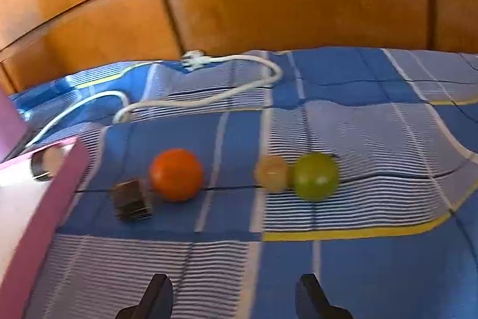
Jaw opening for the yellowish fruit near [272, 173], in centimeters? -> 2.4 cm.
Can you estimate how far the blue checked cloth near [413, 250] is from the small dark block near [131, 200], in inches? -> 7.5 in.
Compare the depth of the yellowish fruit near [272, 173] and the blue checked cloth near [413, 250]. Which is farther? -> The yellowish fruit.
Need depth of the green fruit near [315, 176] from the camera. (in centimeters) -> 18.9 cm.
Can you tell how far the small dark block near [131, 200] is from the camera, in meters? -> 0.208 m.
